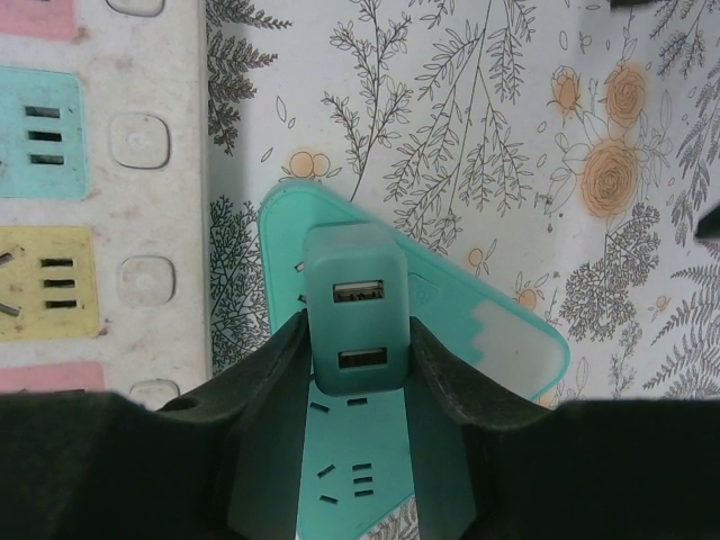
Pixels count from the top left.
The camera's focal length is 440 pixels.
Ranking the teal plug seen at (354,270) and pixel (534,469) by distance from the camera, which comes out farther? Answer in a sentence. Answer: The teal plug seen at (354,270) lies farther out.
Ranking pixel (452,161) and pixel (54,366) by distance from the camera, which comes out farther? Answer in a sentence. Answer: Pixel (452,161) lies farther out.
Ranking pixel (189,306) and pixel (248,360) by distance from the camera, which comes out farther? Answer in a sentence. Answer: Pixel (189,306) lies farther out.
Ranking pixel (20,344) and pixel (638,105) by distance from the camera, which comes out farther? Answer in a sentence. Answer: Pixel (638,105) lies farther out.
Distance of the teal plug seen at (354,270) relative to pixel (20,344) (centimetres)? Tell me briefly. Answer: Approximately 10.2 cm.
